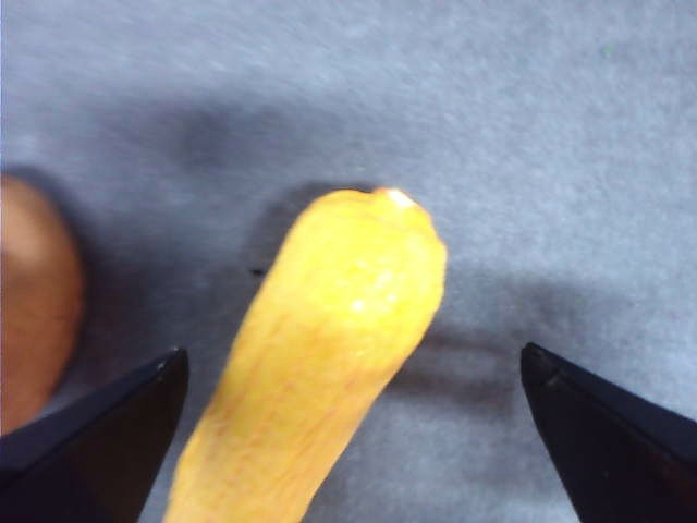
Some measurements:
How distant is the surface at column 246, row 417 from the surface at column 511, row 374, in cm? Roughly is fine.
about 8 cm
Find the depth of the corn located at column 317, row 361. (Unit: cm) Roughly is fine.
about 12 cm
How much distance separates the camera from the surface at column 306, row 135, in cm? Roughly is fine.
about 16 cm
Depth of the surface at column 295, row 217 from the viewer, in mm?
about 164 mm
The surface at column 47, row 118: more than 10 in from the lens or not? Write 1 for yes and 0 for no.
0
